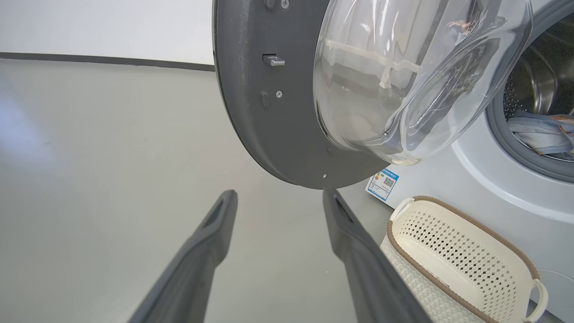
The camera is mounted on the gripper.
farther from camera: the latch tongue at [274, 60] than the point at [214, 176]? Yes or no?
No
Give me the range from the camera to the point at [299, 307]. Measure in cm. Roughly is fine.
44 centimetres
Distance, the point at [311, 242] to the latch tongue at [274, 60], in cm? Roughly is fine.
49 centimetres
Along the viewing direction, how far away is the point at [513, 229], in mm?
438 millimetres
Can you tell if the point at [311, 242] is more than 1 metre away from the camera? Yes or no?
No
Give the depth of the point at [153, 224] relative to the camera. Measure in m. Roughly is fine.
0.57 metres
